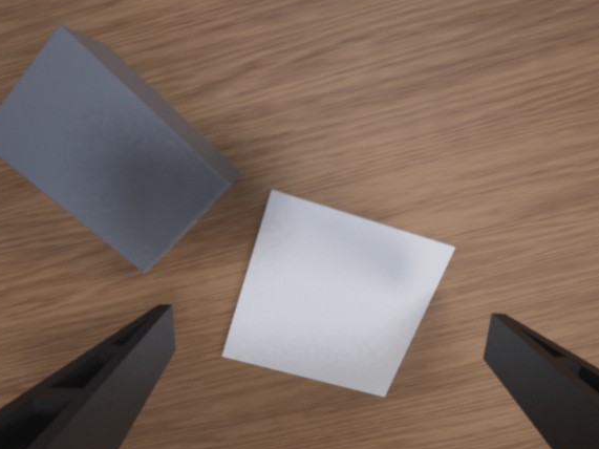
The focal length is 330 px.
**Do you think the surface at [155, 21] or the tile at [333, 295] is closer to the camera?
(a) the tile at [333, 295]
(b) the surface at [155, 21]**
(b) the surface at [155, 21]

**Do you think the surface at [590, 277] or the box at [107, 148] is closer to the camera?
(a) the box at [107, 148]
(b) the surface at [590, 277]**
(a) the box at [107, 148]

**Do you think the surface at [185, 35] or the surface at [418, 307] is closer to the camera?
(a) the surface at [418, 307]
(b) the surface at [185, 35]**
(b) the surface at [185, 35]

